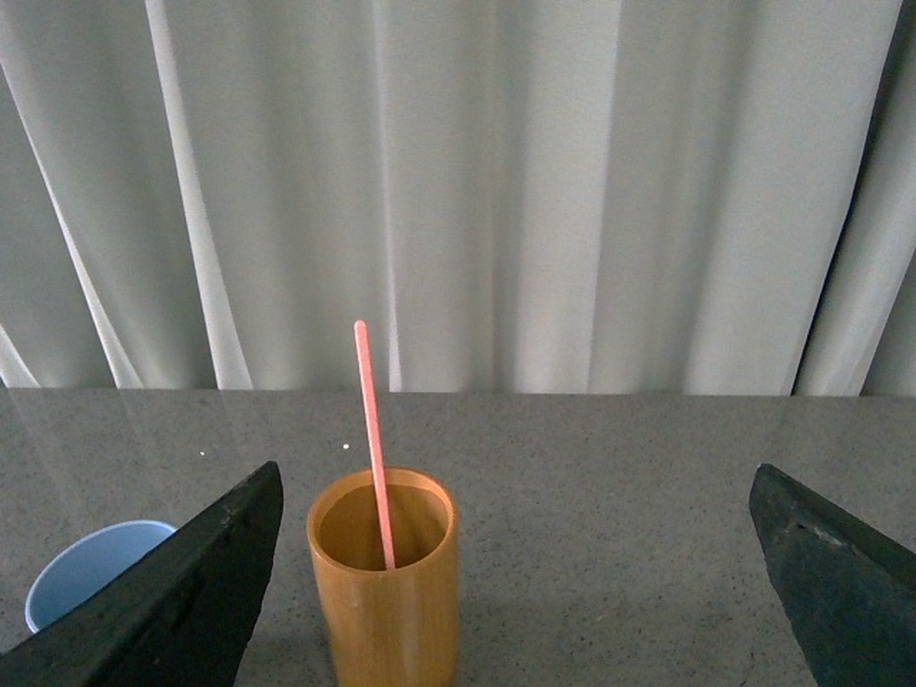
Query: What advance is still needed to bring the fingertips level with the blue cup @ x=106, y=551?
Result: 0.154 m
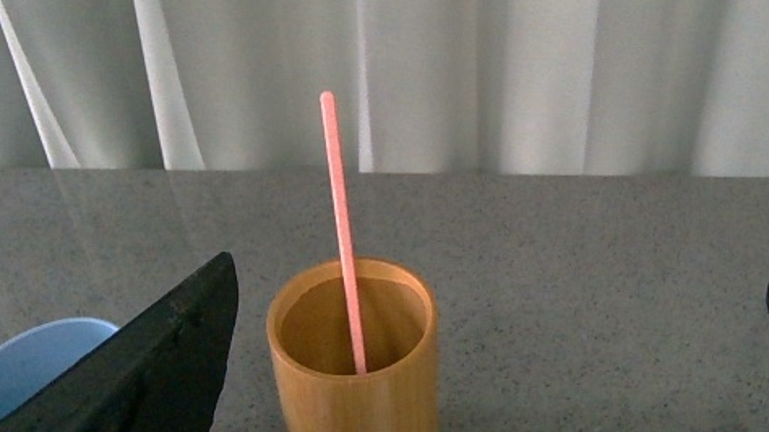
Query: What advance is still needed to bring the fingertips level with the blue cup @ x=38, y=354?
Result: 0.154 m
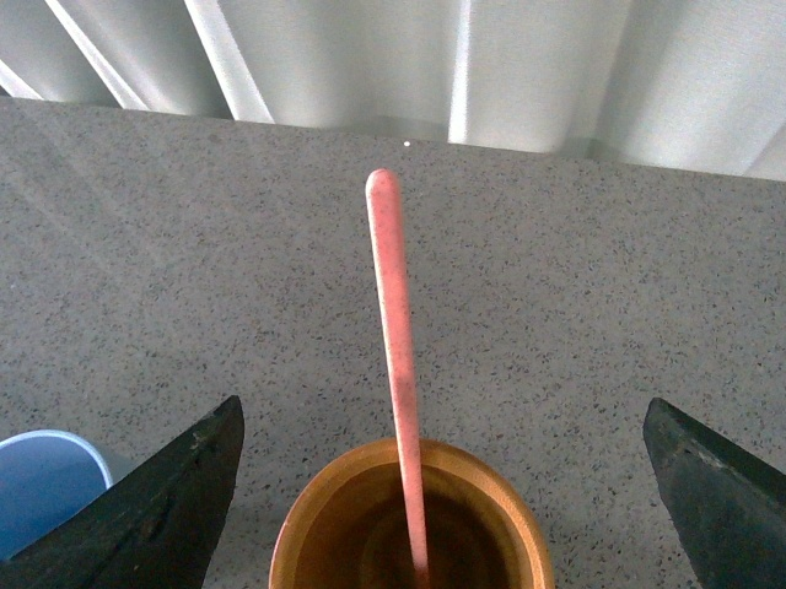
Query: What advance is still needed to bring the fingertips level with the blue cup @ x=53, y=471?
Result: 0.069 m
